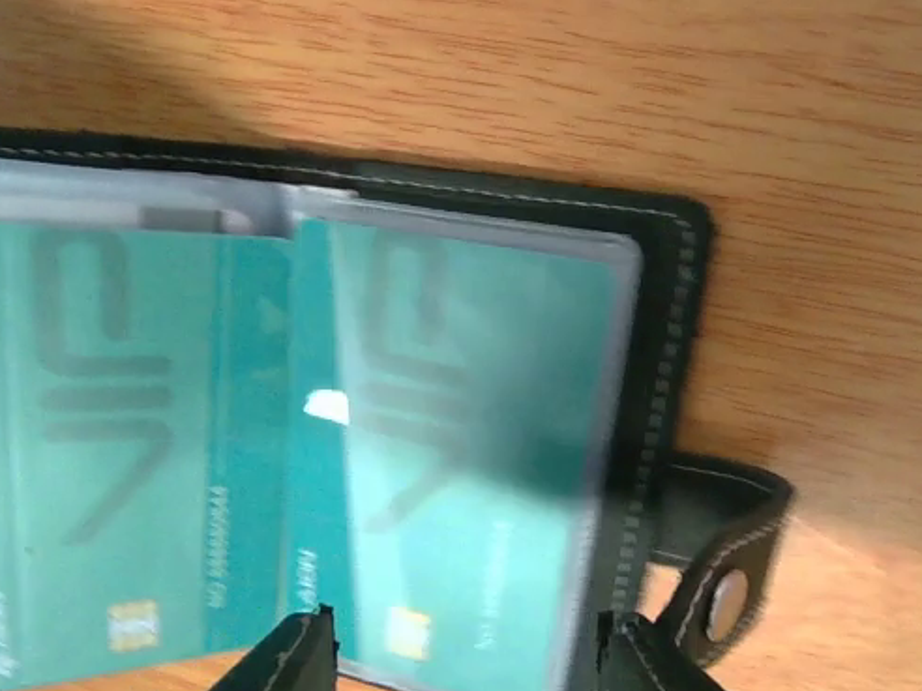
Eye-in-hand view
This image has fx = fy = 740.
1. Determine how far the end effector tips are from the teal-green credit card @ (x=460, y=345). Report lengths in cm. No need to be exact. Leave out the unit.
5
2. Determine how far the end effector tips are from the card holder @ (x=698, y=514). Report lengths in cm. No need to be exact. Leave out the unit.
5
